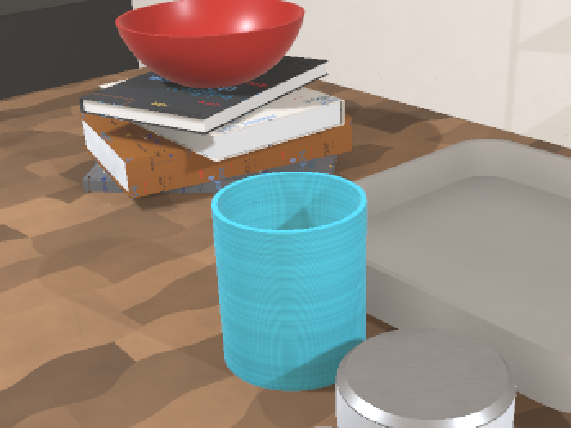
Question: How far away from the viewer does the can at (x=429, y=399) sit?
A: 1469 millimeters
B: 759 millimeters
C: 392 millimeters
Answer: C: 392 millimeters

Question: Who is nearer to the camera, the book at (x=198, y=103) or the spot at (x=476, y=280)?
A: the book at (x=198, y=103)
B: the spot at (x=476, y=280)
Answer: B: the spot at (x=476, y=280)

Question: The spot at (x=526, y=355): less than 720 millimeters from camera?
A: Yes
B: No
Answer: A: Yes

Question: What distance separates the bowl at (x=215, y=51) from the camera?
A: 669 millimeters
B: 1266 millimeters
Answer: A: 669 millimeters

